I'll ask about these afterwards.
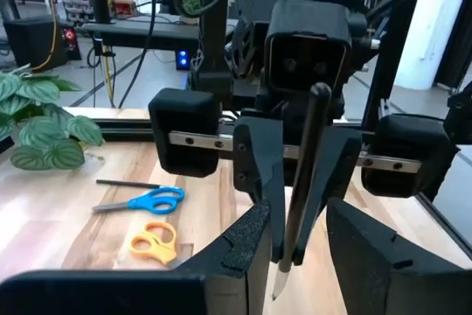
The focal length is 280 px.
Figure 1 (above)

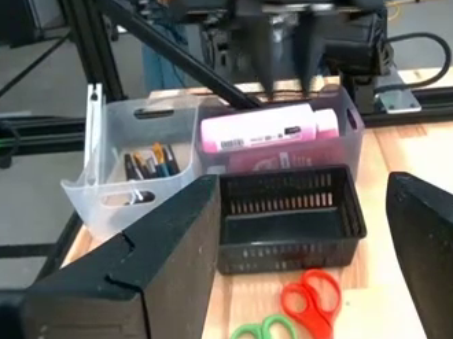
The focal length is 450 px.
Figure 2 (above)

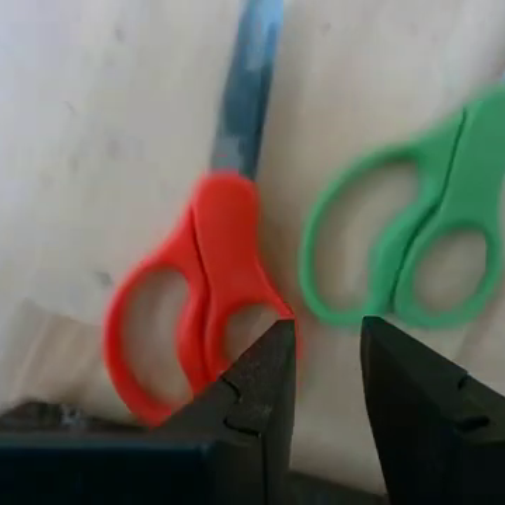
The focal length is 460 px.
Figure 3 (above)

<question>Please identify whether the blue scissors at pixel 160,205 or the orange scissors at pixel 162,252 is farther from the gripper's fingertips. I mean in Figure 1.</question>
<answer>the blue scissors</answer>
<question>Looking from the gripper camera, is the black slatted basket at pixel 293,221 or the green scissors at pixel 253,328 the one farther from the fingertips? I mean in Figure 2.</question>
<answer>the black slatted basket</answer>
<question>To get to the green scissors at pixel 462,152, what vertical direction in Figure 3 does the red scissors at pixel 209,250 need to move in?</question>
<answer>up</answer>
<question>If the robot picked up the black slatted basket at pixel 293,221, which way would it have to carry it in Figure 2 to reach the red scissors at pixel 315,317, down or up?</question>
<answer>down</answer>
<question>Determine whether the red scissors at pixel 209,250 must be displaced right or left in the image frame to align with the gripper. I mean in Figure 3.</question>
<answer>right</answer>
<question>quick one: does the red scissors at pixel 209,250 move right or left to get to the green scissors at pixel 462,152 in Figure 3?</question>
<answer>right</answer>
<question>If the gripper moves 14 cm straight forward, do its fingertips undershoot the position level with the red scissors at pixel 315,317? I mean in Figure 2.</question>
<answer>yes</answer>
